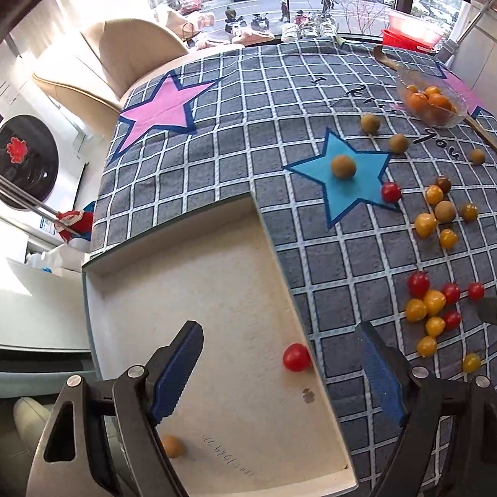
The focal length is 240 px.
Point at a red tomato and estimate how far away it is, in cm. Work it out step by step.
Location: (296, 357)
Endpoints: (282, 361), (310, 354)
Size in pixels = √((310 - 282)² + (361 - 354)²) = 29 px
True size ≈ 2.3 cm
Depth = focal length × true size / size in pixels = 240 × 2.3 / 29 = 19.0 cm
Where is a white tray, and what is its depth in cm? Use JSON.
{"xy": [184, 290], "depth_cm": 21.8}
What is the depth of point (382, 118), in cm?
26.5
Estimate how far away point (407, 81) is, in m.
0.263
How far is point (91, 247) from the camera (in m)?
0.246
